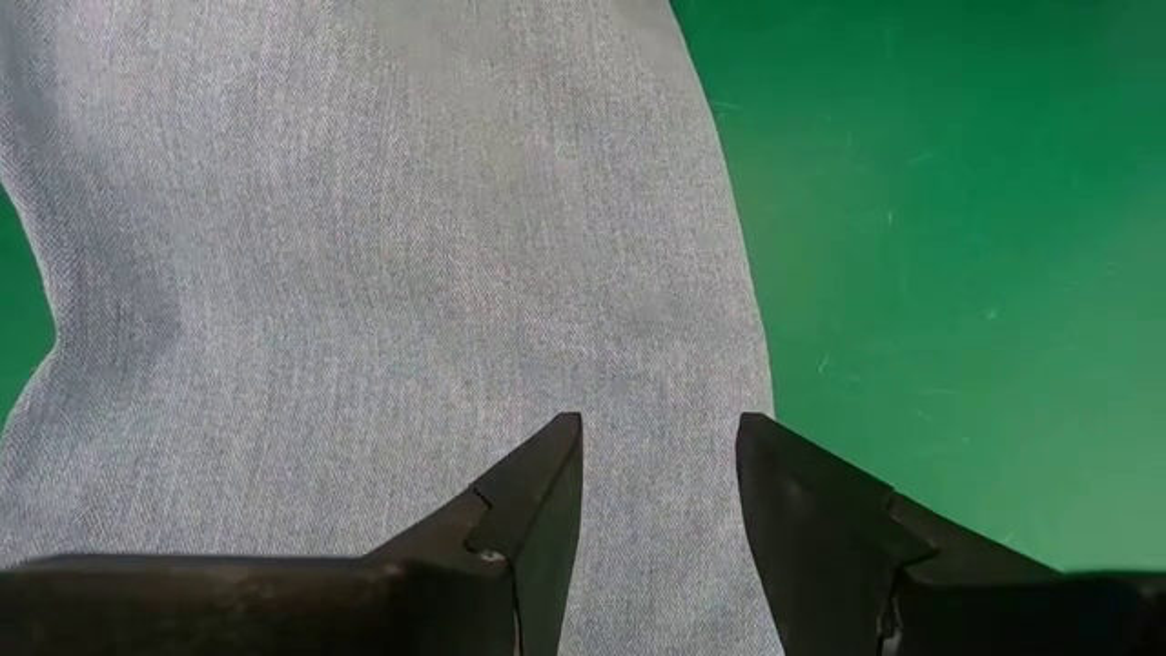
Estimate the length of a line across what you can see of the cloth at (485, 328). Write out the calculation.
Physical span ~ 21.0 cm
Edge pixels: (57, 328), (760, 328)
Span in the image = 760 - 57 = 703 px
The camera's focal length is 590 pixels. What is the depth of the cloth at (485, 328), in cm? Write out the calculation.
Depth = focal length * physical span / span in the image = 590 * 21.0 / 703 = 17.6 cm
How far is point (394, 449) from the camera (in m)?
0.17
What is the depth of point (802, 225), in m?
0.20
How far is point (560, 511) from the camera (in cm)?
7.9
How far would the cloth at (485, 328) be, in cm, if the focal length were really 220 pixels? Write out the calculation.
Depth = focal length * physical span / span in the image = 220 * 21.0 / 703 = 6.6 cm
